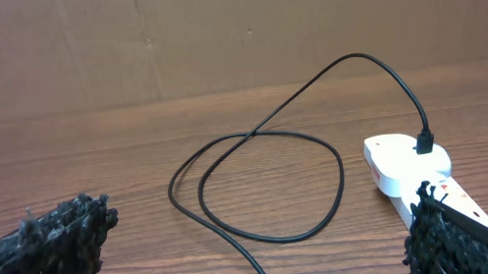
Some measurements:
(1) The black plug: still ahead of the fingertips after they advance 0.1m in the direction they face?
Options: No | Yes
Solution: Yes
(2) How far sideways must you move the gripper to be aligned with the black plug?
Options: right: 0.152m | left: 0.152m
Solution: right: 0.152m
